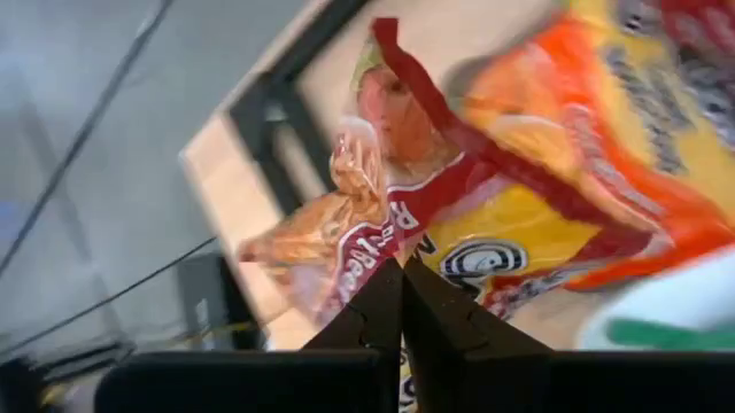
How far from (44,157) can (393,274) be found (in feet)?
10.390

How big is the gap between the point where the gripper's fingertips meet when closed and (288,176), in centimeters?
26.7

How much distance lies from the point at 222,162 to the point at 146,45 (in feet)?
6.209

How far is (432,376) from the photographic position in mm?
74

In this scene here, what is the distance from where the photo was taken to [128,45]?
1.897 m

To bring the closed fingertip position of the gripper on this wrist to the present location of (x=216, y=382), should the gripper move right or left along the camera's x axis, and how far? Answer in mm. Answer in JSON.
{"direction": "left", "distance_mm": 25}

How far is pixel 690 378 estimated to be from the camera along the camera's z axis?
0.035 meters

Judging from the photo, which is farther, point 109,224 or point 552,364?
point 109,224

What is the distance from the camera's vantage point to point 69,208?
90.71 inches

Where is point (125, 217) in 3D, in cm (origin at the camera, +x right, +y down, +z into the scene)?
(-134.0, 3.9, 202.4)

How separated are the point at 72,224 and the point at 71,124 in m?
0.615

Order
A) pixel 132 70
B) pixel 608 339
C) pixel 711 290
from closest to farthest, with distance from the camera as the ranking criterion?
pixel 711 290, pixel 608 339, pixel 132 70

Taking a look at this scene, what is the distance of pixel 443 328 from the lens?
66 mm

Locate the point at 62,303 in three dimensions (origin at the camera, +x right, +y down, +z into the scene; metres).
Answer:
(-2.027, 0.615, 2.424)

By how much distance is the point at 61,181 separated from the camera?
2315mm

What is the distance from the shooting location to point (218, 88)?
161.5cm

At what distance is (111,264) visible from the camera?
213.1cm

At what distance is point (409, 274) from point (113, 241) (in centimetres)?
250.3

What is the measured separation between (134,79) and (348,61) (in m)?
2.043

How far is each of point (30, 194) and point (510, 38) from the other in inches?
131.07

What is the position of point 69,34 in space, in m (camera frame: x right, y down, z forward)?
(-1.764, -1.030, 2.159)

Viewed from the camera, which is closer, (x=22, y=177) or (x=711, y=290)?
(x=711, y=290)

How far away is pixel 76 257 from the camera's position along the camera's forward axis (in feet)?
7.581

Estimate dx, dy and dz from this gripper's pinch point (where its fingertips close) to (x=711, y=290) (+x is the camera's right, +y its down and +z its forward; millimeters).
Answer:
(189, 28, 105)

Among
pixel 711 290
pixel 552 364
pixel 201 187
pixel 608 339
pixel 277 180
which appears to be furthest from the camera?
pixel 201 187

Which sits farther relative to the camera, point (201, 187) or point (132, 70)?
point (132, 70)

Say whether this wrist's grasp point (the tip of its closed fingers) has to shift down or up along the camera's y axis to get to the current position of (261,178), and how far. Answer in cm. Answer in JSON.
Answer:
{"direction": "up", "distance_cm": 5.0}
